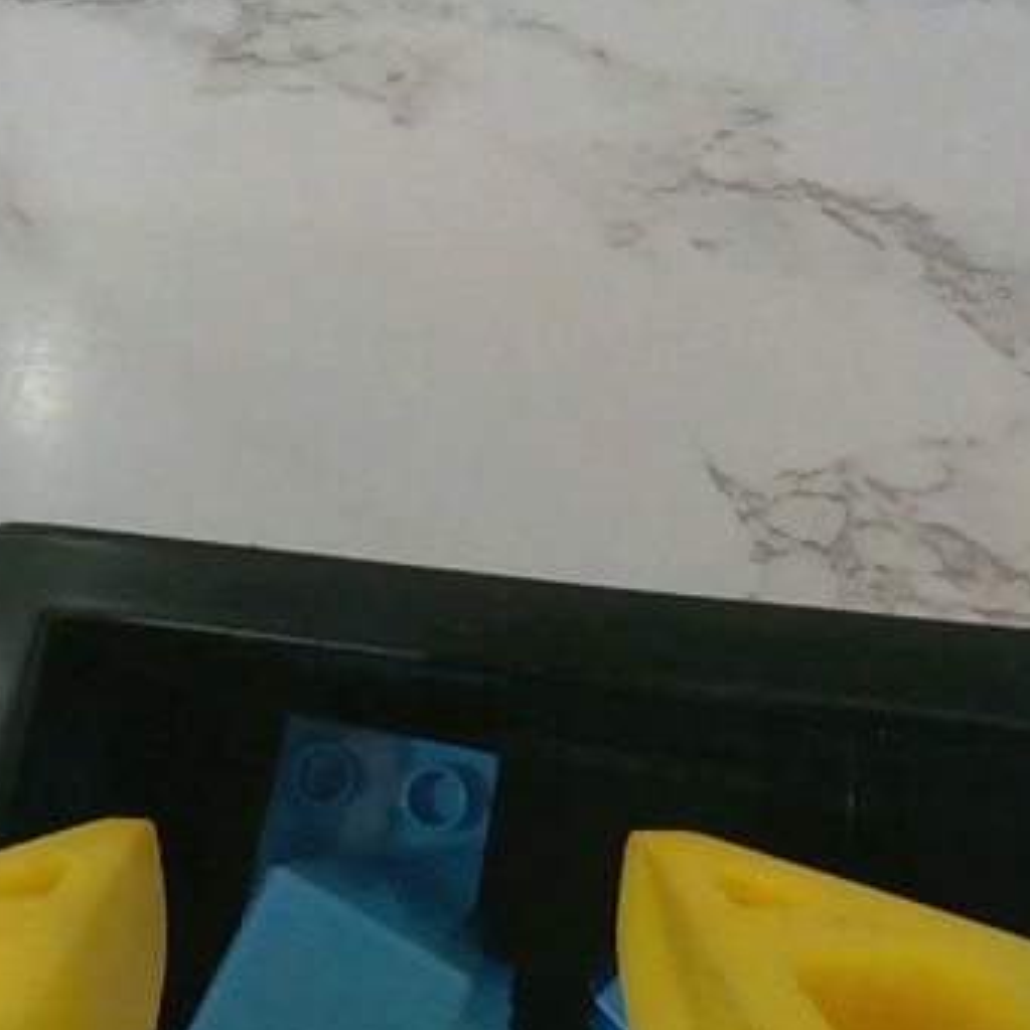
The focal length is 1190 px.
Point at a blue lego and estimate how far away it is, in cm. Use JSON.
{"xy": [382, 798], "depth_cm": 16.4}
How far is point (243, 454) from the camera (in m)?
0.212
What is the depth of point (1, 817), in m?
0.119
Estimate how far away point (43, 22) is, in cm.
24.7
